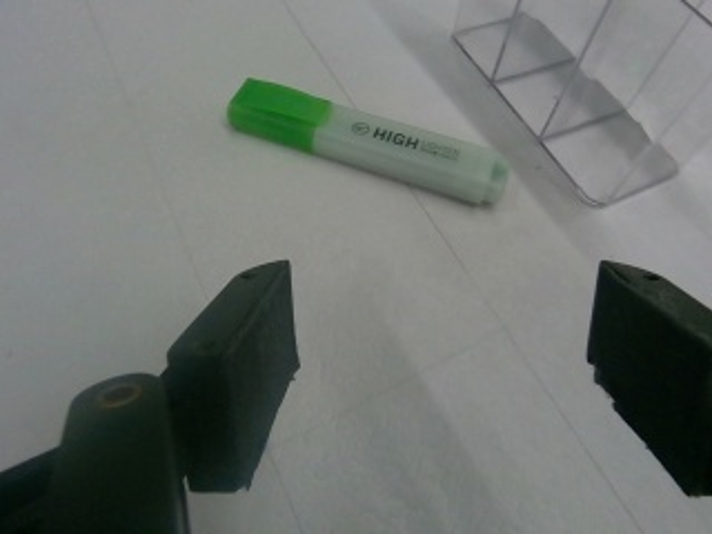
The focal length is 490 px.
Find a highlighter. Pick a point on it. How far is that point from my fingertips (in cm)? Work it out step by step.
Where the fingertips would meet: at (438, 294), depth ≈ 11.2 cm
Highlighter: at (368, 139), depth ≈ 20.2 cm
Ahead = object depth - fingertip depth = 20.2 - 11.2 = 9.0 cm
Right of the fingertips ≈ -2.2 cm
Down from the fingertips ≈ -6.0 cm
Total distance = √(ahead² + right² + down²) = √(9.0² + (-2.2)² + (-6.0)²) = 11.0 cm
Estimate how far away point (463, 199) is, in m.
0.205
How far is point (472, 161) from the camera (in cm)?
20.1
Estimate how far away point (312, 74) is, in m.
0.234
